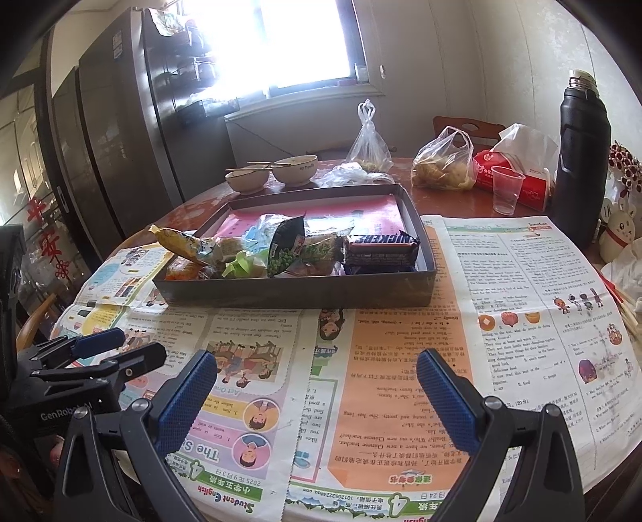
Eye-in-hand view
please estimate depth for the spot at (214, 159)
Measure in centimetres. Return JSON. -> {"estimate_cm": 111.6}
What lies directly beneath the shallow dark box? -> Sheets of printed newspaper lie directly beneath the box.
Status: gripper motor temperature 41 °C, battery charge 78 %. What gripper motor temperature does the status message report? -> The reported gripper motor temperature is 41 °C.
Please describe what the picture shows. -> The picture shows black grippers with blue pads in front of a newspaper-covered table that holds a shallow dark box of packaged items, with bowls, plastic bags, a tissue pack and a black bottle behind it.
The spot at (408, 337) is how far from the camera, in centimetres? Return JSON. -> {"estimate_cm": 18.9}
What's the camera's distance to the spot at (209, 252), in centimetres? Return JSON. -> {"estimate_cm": 26.1}
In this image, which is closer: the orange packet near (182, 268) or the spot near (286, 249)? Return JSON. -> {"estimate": "spot near (286, 249)"}
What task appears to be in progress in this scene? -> A pair of grippers appears to be positioned to handle the packaged items in the shallow box.
